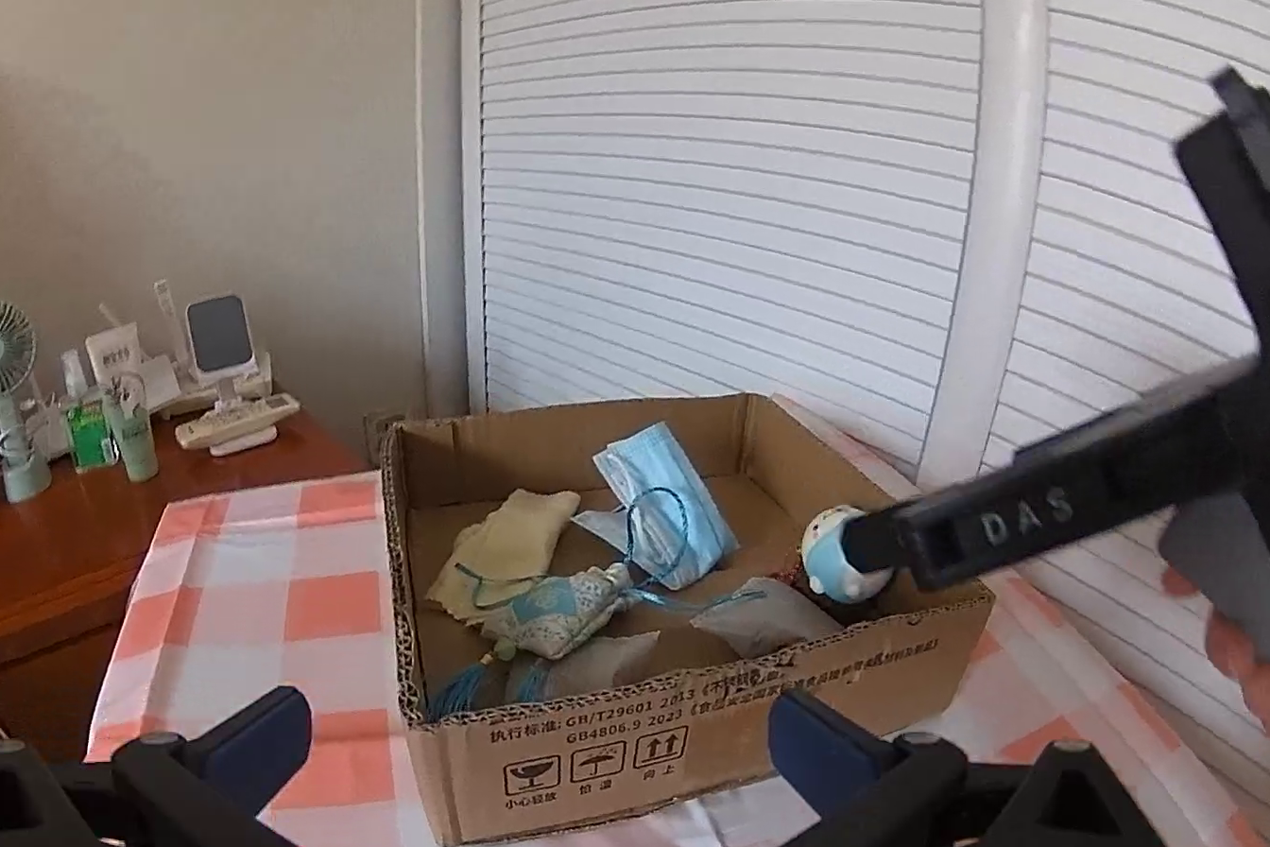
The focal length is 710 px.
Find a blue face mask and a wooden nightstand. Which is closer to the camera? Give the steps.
Blue face mask: pixel (667, 498), depth ≈ 37.6 cm
Wooden nightstand: pixel (77, 555), depth ≈ 52.3 cm
Depths: 37.6 < 52.3
Answer: blue face mask
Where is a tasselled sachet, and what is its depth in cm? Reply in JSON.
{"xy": [563, 616], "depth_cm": 30.9}
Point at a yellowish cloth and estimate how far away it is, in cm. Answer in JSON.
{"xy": [511, 536], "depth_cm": 38.6}
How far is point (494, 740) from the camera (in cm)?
22.3
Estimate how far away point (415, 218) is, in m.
0.973
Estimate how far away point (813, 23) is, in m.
0.458
